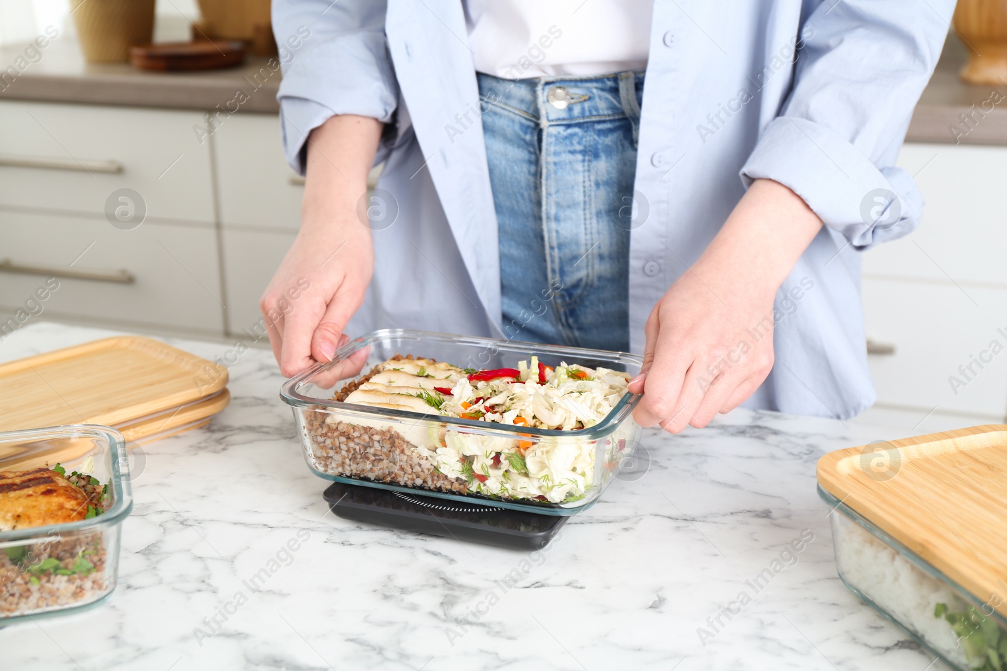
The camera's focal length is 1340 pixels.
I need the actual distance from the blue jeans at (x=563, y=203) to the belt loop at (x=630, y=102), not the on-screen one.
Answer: Best guess: 0.091 meters.
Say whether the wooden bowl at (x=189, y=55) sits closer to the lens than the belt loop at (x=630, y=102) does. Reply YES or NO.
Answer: NO
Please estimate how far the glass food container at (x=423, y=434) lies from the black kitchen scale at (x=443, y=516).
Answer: Straight line: 0.050 meters.
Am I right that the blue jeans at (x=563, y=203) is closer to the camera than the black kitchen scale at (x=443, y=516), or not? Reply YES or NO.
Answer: NO
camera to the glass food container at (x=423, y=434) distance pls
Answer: Roughly 0.761 meters.
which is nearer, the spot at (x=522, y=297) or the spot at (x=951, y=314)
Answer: The closer one is the spot at (x=522, y=297).
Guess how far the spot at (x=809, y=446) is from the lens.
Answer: Estimated at 0.877 meters.
